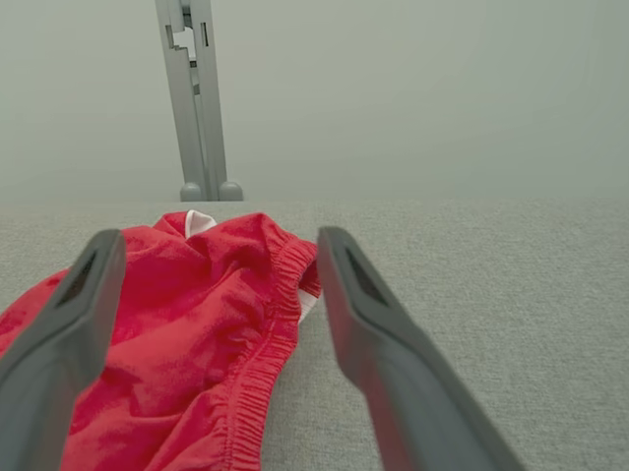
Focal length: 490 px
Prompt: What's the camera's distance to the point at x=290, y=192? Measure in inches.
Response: 33

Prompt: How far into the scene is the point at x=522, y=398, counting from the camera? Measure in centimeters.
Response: 27

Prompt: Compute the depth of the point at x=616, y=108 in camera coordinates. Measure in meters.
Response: 0.76

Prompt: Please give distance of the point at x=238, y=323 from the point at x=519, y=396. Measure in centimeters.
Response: 14

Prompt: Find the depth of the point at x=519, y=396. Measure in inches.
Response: 11

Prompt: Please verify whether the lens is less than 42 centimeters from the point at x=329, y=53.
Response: No.

